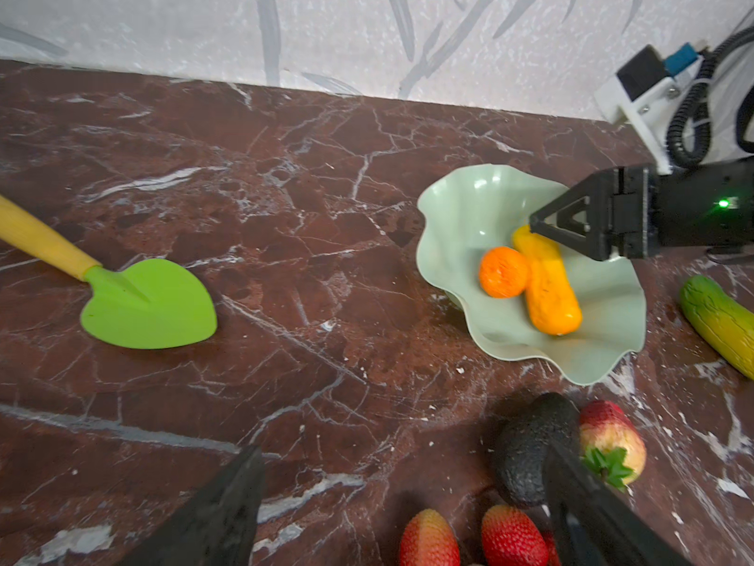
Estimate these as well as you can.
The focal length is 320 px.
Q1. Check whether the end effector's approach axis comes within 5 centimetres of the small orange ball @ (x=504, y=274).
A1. No

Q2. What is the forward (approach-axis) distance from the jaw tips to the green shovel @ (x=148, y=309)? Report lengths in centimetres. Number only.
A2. 15.5

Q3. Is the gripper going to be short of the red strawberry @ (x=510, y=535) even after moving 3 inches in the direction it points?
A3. No

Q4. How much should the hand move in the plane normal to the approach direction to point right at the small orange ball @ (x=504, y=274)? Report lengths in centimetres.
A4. right 9.9 / down 4.2

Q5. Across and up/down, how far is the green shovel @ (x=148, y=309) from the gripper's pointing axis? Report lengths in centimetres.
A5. left 19.8 / down 4.3

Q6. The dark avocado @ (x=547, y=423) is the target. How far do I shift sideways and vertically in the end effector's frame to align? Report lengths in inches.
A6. right 4.2 / down 4.0

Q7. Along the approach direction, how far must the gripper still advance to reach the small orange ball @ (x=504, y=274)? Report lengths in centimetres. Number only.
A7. 21.1

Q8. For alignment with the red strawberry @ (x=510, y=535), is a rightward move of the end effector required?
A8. Yes

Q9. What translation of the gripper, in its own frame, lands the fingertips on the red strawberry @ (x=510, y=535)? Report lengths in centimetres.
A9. right 6.8 / down 13.4 / forward 4.9

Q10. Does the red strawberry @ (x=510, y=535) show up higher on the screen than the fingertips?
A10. No

